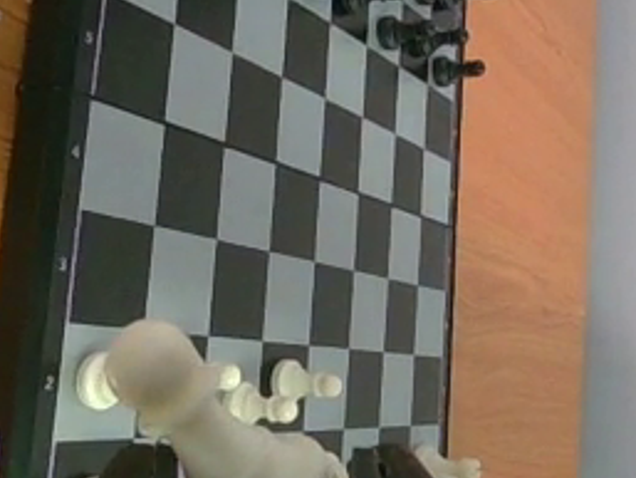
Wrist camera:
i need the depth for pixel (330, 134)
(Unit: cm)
38.8 cm

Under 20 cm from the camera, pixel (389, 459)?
Yes

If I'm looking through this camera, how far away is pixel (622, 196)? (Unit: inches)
32.4 in

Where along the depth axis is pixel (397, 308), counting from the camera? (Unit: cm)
43.9 cm

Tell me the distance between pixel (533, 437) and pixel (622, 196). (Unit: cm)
26.9 cm

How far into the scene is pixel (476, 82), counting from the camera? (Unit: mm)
565 mm

